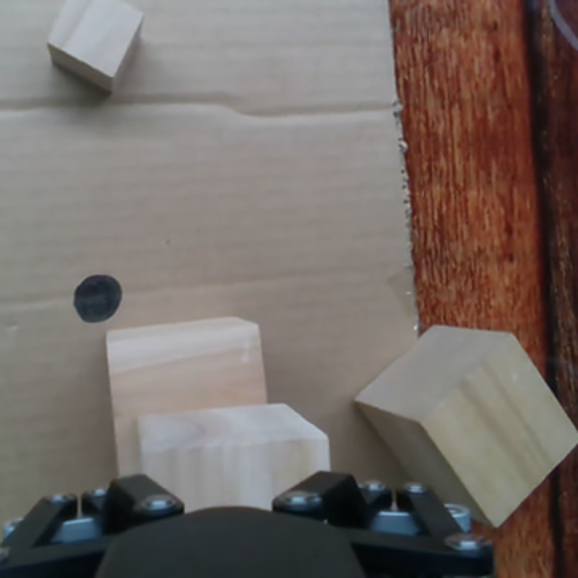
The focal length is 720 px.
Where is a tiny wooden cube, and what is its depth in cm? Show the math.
Pixel: (466, 415)
Opposite edges: (411, 350), (535, 485)
Apparent size = √((535 − 411)² + (485 − 350)²) = 183 px
Physical size ≈ 8.0 cm
Distance = focal length × physical size ÷ apparent size = 720 × 8.0 ÷ 183 = 31.5 cm
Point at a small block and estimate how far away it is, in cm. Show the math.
Pixel: (227, 456)
Opposite edges: (143, 465), (328, 452)
Apparent size = √((328 − 143)² + (465 − 452)²) = 185 px
Physical size ≈ 5.8 cm
Distance = focal length × physical size ÷ apparent size = 720 × 5.8 ÷ 185 = 22.6 cm
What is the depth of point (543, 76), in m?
0.382
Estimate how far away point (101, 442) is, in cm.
33.6
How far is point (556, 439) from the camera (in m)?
0.319
